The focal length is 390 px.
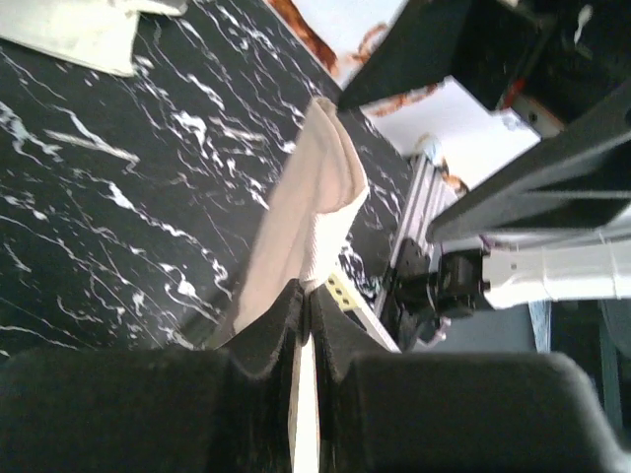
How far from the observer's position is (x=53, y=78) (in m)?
0.36

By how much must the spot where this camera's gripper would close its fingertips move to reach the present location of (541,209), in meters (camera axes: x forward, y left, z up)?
(0.016, -0.102, 0.032)

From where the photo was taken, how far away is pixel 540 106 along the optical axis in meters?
0.19

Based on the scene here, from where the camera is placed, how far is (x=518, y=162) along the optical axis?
0.14 metres

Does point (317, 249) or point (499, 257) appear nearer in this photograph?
point (317, 249)

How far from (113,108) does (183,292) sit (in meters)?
0.20

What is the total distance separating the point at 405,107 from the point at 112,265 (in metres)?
0.56

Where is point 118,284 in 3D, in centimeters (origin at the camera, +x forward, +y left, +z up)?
(35.4, 17.4, -4.1)

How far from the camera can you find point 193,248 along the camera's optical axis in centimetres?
40.9

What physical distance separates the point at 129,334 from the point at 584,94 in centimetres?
37.2

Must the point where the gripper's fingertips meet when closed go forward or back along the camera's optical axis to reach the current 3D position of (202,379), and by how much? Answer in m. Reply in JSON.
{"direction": "back", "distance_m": 0.117}

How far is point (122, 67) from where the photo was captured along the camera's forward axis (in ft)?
1.30

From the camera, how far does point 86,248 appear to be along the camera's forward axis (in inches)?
13.51

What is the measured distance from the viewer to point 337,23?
2.050 feet

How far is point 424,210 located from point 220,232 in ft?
1.39

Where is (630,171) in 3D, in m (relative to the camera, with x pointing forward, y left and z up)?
(0.147, -0.124, 0.026)

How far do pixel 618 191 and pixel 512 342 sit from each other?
777 mm

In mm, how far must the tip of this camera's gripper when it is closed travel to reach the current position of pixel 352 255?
420

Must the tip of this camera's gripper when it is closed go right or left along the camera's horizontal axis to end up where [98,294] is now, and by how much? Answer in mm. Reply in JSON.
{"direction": "left", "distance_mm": 186}

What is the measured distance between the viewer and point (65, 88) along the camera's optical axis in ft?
1.19

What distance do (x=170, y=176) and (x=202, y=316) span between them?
152 millimetres

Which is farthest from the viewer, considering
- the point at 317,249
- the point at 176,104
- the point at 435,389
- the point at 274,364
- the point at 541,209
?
the point at 176,104

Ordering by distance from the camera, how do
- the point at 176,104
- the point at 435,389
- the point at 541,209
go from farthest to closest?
the point at 176,104 > the point at 541,209 > the point at 435,389

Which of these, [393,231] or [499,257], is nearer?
[499,257]

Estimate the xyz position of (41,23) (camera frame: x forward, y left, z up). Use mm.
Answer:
(357, 248, 203)

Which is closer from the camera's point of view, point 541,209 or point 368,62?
point 541,209

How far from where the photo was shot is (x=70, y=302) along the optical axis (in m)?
0.33
